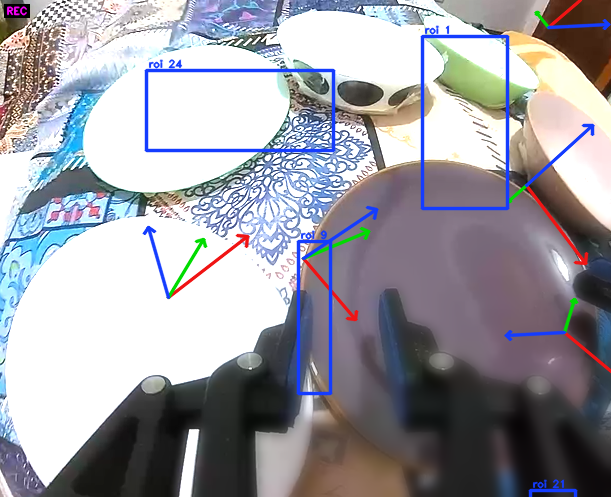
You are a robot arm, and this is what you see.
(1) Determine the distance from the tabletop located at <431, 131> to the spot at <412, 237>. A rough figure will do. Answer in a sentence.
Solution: The segment joining the tabletop located at <431, 131> and the spot at <412, 237> has a length of 11cm.
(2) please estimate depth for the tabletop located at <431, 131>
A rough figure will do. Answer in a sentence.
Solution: In this image, the depth of the tabletop located at <431, 131> is roughly 23cm.
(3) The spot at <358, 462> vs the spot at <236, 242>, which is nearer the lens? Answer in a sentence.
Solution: Of the spot at <358, 462> and the spot at <236, 242>, nearest the camera position is the spot at <358, 462>.
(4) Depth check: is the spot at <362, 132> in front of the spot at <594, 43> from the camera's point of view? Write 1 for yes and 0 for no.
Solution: 1
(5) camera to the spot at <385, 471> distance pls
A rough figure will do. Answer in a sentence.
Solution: Along the camera's viewing axis, the spot at <385, 471> is 13cm out.
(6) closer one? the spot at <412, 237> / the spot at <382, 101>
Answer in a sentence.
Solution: For the spot at <412, 237> versus the spot at <382, 101>, closer to the camera is the spot at <412, 237>.
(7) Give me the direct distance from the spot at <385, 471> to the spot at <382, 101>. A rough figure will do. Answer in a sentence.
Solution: The estimated distance from the spot at <382, 101> to the spot at <385, 471> is 24cm.
